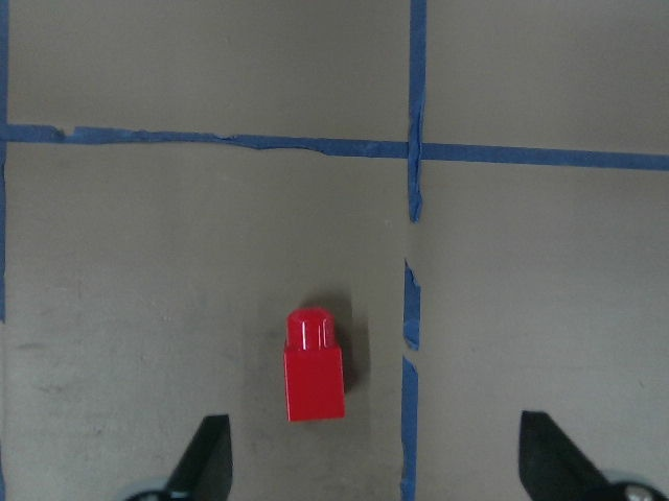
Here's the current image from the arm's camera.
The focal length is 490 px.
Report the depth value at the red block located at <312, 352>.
Looks like 256 millimeters.
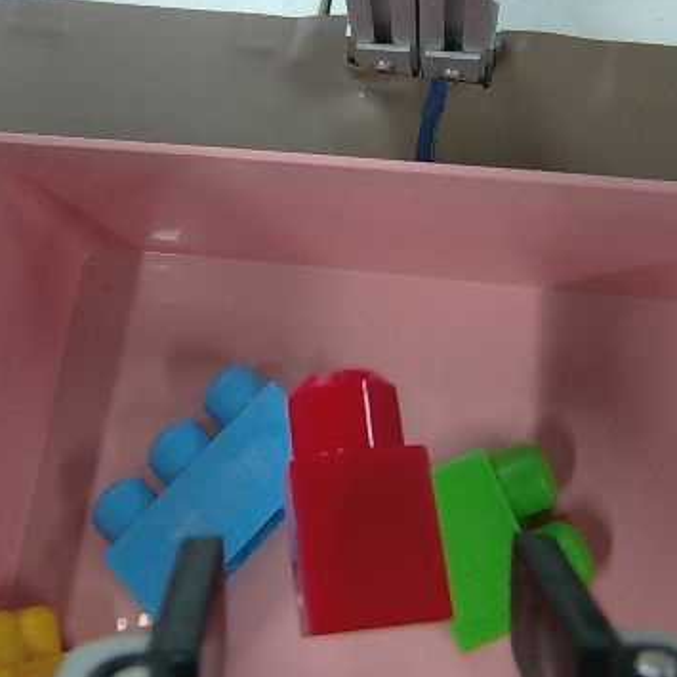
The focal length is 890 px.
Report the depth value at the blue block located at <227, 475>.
Looks like 346 millimeters.
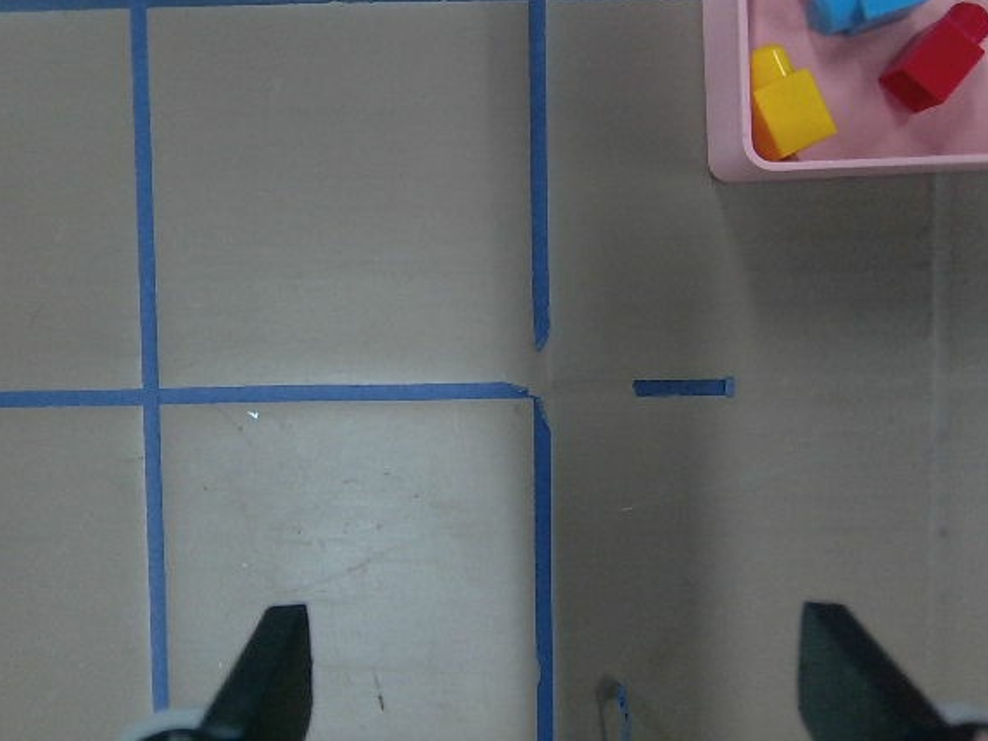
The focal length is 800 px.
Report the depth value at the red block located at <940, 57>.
Looks like 445 millimeters.
